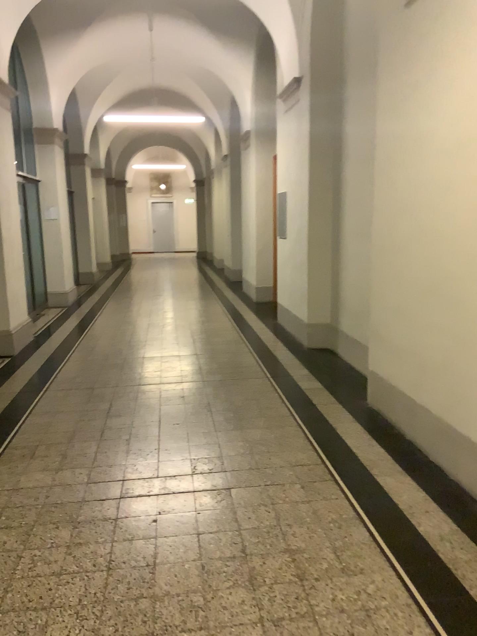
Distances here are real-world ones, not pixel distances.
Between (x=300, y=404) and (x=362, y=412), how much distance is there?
1.61 feet

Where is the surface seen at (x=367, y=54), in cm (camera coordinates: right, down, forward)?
(101, -199, 409)

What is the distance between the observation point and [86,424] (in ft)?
12.6

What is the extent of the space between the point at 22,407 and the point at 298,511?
8.49ft

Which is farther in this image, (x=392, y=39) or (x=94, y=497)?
(x=392, y=39)

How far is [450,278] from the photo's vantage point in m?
2.94

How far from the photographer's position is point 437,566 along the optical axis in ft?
7.36

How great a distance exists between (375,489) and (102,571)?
1.48m

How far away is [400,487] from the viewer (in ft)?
9.51

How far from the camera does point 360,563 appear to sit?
7.46 ft

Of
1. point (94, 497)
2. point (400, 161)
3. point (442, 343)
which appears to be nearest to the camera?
point (94, 497)

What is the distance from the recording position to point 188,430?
375cm

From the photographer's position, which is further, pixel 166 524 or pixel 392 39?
pixel 392 39

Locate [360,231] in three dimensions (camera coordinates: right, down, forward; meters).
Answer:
(1.16, -0.75, 4.99)

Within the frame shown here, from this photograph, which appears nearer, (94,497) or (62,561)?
(62,561)

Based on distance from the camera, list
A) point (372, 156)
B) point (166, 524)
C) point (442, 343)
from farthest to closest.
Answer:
point (372, 156) > point (442, 343) > point (166, 524)

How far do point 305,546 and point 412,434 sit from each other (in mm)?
1420

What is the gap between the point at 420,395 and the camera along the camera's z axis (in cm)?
339

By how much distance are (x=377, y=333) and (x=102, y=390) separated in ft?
7.84

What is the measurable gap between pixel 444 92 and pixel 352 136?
1.97m

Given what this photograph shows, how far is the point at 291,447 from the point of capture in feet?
11.4

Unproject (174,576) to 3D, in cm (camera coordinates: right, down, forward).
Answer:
(-27, 111, 221)

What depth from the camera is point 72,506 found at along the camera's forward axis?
2.76m
